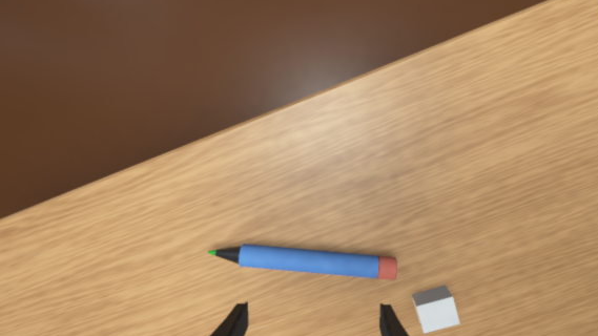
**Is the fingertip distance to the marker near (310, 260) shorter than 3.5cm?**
No

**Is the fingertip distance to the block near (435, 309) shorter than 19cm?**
Yes

